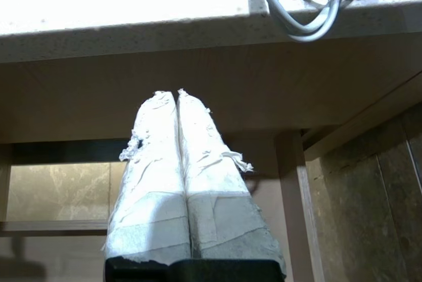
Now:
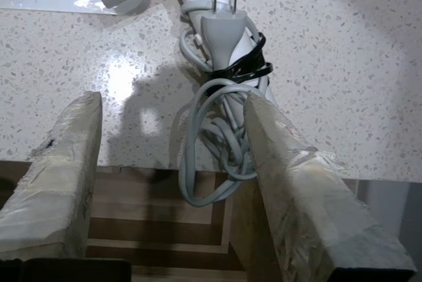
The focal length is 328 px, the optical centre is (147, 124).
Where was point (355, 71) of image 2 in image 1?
out of view
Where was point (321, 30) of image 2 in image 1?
out of view
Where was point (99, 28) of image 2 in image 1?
out of view
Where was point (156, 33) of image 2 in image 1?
out of view
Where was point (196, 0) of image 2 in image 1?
out of view
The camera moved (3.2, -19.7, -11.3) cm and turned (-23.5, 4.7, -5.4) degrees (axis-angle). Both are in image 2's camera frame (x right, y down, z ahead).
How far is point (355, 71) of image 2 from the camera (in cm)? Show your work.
Same point in image 1: out of view, so can't triangulate
Depth ≈ 29.2 cm
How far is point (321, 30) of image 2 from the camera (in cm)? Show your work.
Same point in image 1: out of view, so can't triangulate
Depth ≈ 29.0 cm
